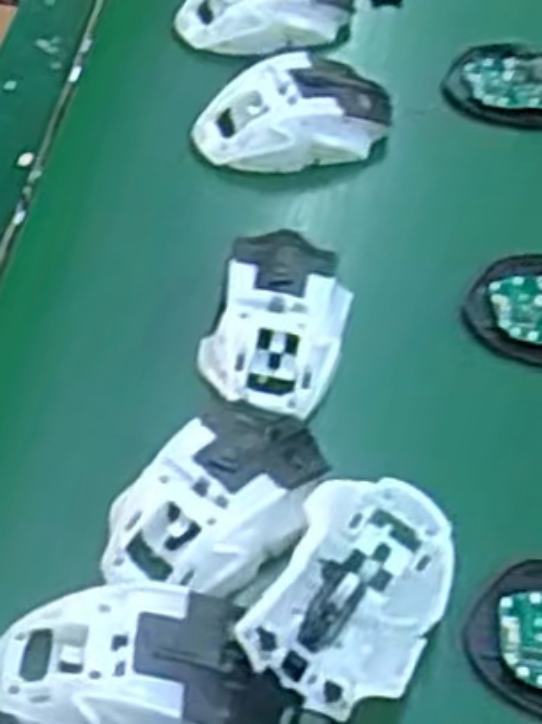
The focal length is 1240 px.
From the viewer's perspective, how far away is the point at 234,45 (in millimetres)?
744

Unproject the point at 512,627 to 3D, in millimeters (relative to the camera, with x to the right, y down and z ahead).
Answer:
(100, 111, 544)

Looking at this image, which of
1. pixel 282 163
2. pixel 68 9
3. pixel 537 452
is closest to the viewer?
pixel 537 452

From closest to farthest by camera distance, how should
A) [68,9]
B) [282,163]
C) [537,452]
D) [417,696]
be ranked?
[417,696], [537,452], [282,163], [68,9]

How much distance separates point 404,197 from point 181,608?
301 millimetres

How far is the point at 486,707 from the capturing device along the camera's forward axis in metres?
0.531

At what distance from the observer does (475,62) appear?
2.499 feet

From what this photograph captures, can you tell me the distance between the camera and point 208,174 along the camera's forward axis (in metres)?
0.704

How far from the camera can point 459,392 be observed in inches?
24.73

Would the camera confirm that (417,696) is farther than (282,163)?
No

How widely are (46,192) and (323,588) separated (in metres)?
0.309

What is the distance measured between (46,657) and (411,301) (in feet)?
0.901

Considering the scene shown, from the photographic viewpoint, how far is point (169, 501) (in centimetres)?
53.8

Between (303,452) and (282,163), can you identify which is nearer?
(303,452)

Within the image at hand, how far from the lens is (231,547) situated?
532 mm

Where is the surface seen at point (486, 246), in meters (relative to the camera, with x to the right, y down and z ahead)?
(0.116, -0.063, 0.688)

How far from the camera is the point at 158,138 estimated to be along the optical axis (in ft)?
2.350

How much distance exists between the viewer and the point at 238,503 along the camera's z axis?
0.536m

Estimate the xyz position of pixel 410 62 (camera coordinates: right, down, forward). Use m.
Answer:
(0.086, -0.187, 0.779)

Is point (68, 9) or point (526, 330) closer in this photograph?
point (526, 330)

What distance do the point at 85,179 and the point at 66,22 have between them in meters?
0.111

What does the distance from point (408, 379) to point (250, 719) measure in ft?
0.668

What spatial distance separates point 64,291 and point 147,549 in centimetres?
19.7
